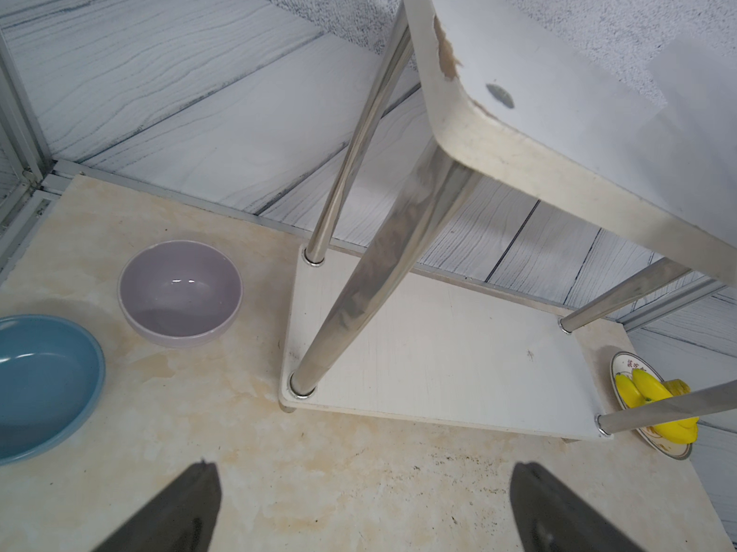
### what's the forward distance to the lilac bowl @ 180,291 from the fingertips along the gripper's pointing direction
26.1 cm.

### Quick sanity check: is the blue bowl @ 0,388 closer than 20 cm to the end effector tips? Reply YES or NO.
NO.

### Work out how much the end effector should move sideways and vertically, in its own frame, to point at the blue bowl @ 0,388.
Left by 30.6 cm / down by 10.3 cm.

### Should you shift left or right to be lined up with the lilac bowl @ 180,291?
Left.

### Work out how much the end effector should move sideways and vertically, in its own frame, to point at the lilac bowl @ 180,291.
Left by 20.1 cm / down by 7.4 cm.

